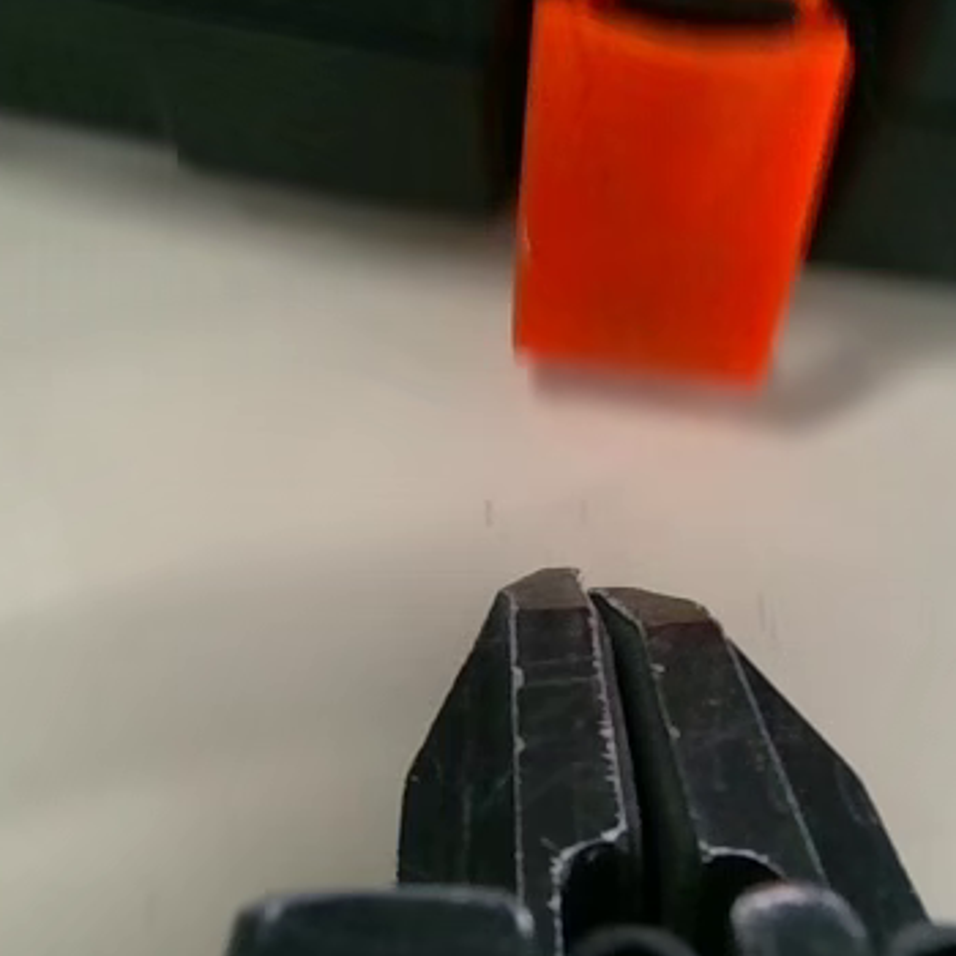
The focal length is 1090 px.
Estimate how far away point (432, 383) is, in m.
0.123
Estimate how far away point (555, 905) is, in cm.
6.1
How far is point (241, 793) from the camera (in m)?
0.099
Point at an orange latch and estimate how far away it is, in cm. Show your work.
Pixel: (686, 80)
Edge pixels: (526, 146), (822, 172)
Apparent span = √((822 − 526)² + (172 − 146)²) = 297 px
Real span ≈ 2.8 cm
Distance = focal length × real span / apparent span = 1090 × 2.8 / 297 = 10.3 cm
